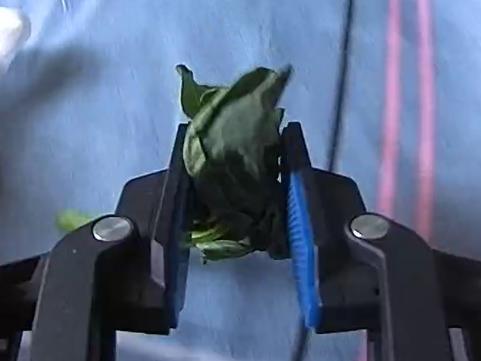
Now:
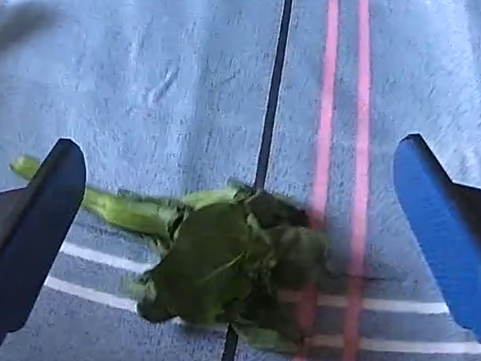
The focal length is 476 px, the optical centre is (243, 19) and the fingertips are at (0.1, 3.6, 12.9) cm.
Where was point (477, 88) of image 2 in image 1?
out of view
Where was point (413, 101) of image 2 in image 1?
[479, 175]
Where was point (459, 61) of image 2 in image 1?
out of view
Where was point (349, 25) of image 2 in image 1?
[411, 81]
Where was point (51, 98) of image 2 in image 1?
[95, 161]
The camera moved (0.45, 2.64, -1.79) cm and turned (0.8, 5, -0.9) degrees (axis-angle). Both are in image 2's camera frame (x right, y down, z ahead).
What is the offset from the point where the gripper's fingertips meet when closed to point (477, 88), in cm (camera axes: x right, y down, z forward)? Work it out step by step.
Match in image 1: out of view, so can't triangulate
Estimated depth ≈ 16.5 cm
Right of the camera ≈ 9.0 cm
Down from the camera ≈ 2.7 cm
Offset = (right, down, depth) - fingertips = (9.0, 2.7, 16.5) - (0.1, 3.6, 12.9) = (8.9, -0.9, 3.6) cm
Would closing now pinch that exact spot? no
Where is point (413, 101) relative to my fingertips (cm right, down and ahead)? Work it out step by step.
Match in image 1: (479, 175)
Lens distortion: too large to triangulate
Estimated depth ≈ 17.1 cm
Right of the camera ≈ 6.5 cm
Down from the camera ≈ 3.2 cm
Offset = (right, down, depth) - fingertips = (6.5, 3.2, 17.1) - (0.1, 3.6, 12.9) = (6.4, -0.4, 4.2) cm
Would closing now pinch that exact spot? no
